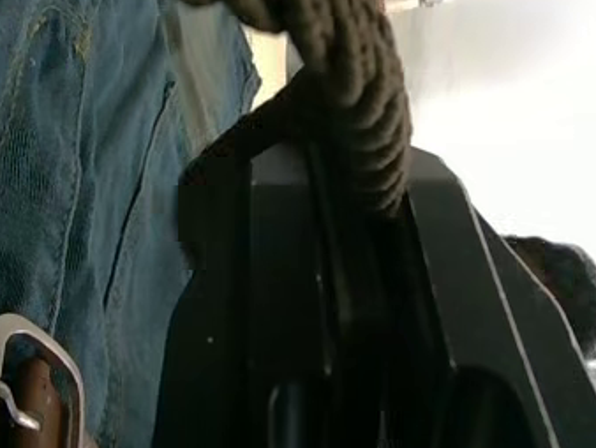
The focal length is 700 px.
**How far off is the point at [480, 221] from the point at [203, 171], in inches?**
~1.8 inches.

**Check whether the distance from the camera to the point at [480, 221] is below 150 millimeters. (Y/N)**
Y.

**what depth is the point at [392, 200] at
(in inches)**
~2.8 inches.

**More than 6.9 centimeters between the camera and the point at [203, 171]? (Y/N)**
Y.

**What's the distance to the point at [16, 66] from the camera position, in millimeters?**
~202 millimeters.

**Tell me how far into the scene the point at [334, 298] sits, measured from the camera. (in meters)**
~0.065 meters.

